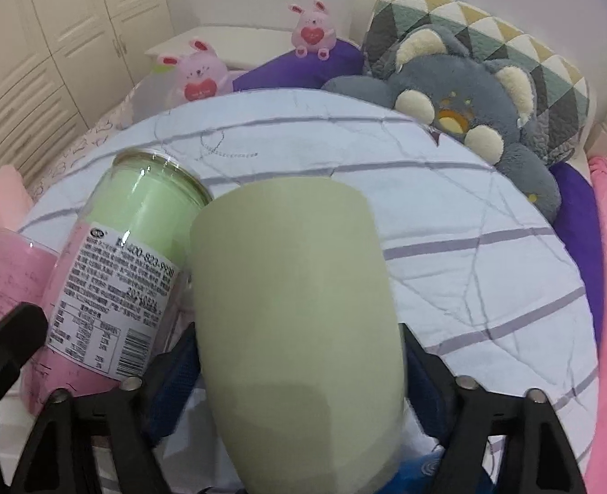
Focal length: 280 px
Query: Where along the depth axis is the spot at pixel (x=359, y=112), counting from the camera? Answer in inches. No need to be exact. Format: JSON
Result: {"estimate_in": 9}
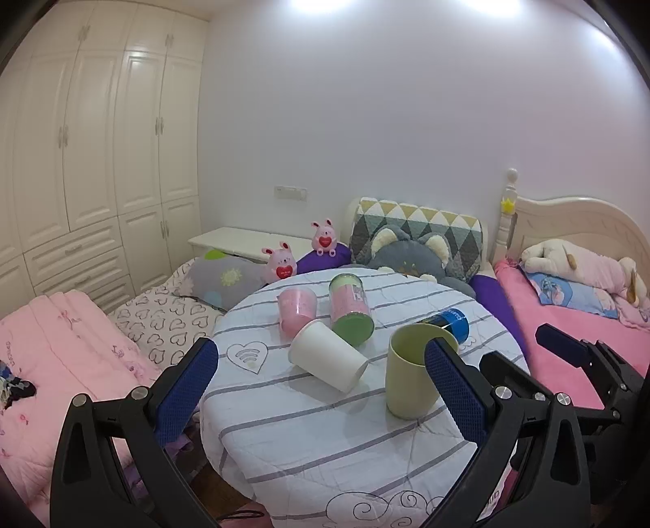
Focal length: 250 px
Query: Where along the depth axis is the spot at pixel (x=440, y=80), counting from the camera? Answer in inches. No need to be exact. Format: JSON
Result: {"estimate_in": 36}
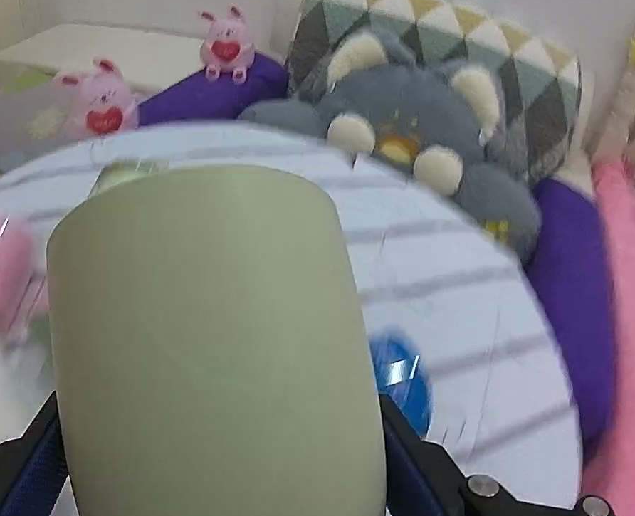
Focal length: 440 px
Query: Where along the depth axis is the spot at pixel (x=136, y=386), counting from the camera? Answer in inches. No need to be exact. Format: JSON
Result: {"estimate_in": 3}
